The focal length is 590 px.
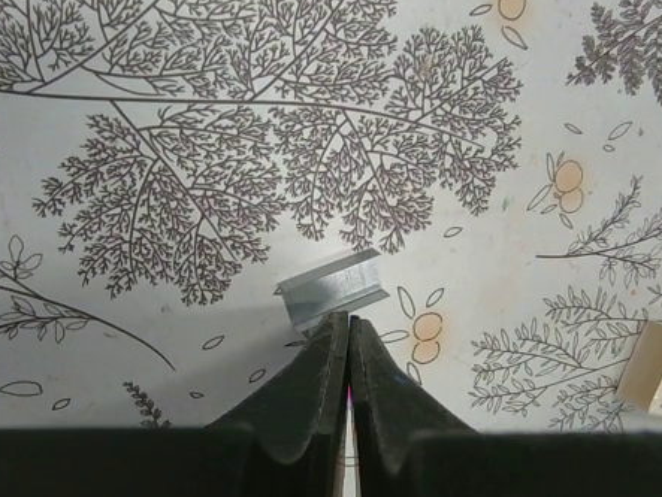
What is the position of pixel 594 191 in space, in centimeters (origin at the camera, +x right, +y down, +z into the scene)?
(8.0, -1.7, 17.6)

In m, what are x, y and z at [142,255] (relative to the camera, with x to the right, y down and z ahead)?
(-0.043, 0.002, 0.136)

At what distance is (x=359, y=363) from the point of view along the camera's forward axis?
0.108m

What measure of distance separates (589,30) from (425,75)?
52 millimetres

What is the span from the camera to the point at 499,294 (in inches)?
6.86

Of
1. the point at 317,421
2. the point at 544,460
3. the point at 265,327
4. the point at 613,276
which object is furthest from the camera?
the point at 613,276

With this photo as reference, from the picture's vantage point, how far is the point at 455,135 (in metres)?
0.154

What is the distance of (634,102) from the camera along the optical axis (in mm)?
172

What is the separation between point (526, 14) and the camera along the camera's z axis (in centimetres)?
15.2

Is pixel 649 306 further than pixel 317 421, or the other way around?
pixel 649 306

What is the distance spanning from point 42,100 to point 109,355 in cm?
5.9

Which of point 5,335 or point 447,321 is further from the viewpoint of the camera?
point 447,321

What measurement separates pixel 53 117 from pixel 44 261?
1.22 inches

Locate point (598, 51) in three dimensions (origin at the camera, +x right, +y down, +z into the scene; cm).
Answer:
(7.5, -5.6, 16.2)

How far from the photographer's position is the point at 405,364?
16.9cm

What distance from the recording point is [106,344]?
0.138 metres

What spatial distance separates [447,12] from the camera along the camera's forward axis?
0.473 feet

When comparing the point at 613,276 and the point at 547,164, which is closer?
the point at 547,164

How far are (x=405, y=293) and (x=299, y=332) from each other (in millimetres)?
32

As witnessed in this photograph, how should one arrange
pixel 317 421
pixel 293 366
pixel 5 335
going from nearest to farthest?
pixel 317 421
pixel 293 366
pixel 5 335

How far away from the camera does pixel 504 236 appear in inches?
6.65

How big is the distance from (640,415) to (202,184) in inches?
7.16

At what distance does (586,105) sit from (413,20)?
60 mm
